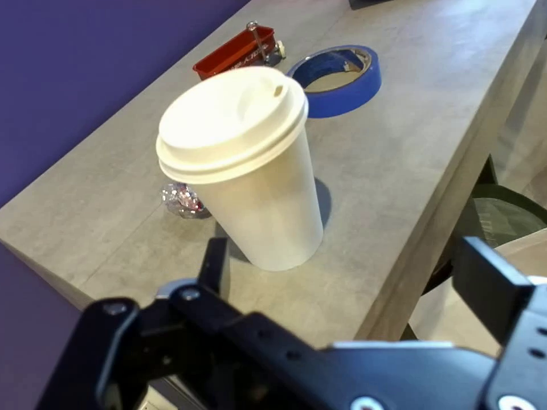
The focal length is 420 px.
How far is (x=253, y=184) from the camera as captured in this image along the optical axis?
8.65 inches

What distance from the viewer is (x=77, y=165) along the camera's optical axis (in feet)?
1.620

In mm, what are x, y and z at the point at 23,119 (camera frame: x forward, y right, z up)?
(483, -293, 100)

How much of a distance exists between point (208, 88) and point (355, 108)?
189mm

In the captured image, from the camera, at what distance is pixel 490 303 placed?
13.7cm

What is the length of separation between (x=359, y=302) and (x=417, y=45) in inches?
12.22

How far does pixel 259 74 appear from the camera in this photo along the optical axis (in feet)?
0.785

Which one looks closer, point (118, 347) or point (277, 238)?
point (118, 347)

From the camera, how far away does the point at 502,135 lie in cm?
80.9

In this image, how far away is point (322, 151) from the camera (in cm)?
36.6

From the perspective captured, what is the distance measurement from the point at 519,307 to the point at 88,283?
31.3 cm

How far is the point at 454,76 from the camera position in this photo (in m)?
0.384

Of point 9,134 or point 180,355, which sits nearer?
point 180,355

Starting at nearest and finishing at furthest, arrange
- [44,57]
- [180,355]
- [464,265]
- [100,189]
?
[180,355]
[464,265]
[100,189]
[44,57]

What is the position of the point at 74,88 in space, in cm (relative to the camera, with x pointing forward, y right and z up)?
(52.5, -25.2, 14.8)

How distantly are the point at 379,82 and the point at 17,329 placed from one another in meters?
0.518

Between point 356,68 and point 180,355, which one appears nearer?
point 180,355

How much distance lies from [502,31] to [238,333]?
0.438m

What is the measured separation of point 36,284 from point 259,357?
1.770 ft

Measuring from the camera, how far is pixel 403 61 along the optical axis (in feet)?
1.408

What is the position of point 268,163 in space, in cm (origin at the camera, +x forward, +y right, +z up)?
(21.3, -0.3, 2.1)

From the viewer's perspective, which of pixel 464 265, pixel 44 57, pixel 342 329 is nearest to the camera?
pixel 464 265

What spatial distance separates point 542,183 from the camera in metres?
0.930
